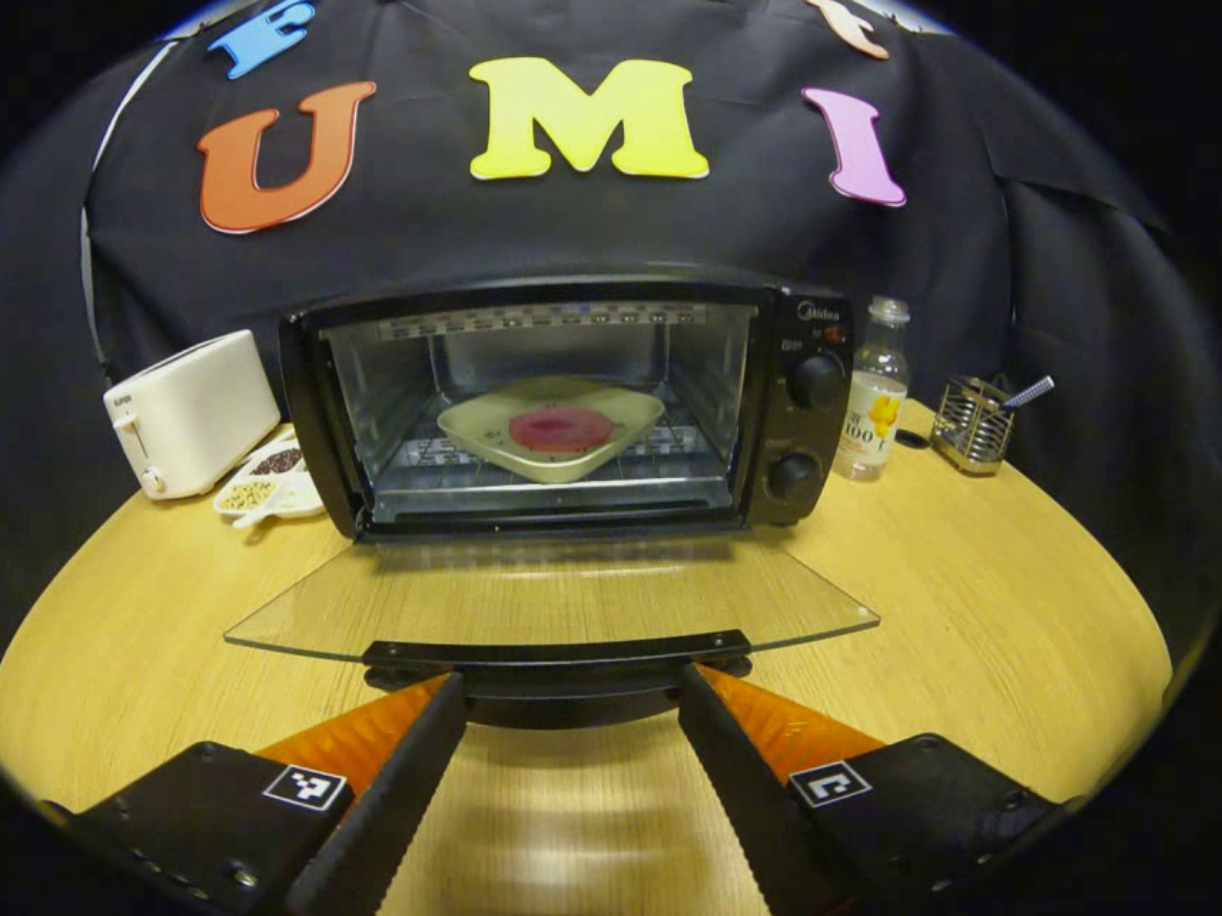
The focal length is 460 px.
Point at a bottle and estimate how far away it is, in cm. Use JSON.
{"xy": [882, 371], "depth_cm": 32.5}
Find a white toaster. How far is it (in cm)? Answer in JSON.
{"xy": [195, 414], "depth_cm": 37.1}
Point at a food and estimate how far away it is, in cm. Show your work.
Location: (563, 428)
Endpoints: (508, 428), (613, 428)
Apparent size = 613 - 508 = 105 px
True size ≈ 8.2 cm
Distance = focal length × true size / apparent size = 460 × 8.2 / 105 = 35.9 cm
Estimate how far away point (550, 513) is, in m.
0.31
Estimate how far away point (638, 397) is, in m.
0.38
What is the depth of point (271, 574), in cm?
30.4
